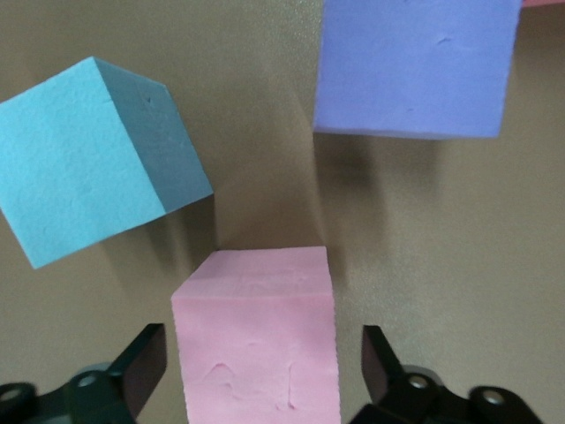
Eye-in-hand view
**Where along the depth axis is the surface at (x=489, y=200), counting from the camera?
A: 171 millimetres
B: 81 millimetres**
A

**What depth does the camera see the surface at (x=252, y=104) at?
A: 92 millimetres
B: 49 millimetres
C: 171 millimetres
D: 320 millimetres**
C

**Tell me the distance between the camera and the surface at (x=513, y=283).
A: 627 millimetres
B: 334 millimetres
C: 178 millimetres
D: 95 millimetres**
C

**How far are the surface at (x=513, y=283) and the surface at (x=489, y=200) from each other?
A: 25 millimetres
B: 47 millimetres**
B

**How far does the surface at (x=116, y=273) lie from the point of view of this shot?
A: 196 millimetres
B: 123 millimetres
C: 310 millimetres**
A

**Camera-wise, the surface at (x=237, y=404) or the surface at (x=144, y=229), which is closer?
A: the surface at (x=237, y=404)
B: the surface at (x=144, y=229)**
A

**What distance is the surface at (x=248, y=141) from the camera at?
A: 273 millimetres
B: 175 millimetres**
B

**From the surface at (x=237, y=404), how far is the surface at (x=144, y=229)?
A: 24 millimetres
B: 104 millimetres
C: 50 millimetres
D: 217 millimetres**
B

